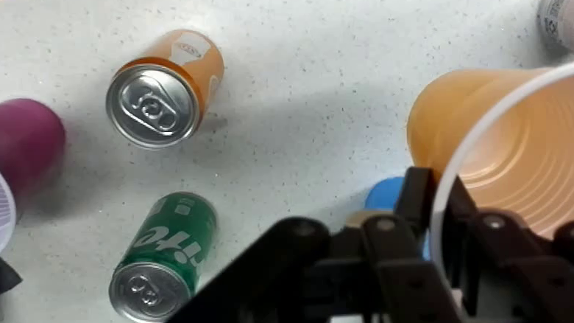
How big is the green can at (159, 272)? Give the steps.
Physical size ≈ 11.2 cm
Opposite edges: (132, 319), (203, 198)
Size in pixels = √((203 - 132)² + (319 - 198)²) = 140 px
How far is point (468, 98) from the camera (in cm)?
17.7
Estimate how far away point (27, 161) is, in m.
0.359
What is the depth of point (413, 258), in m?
0.111
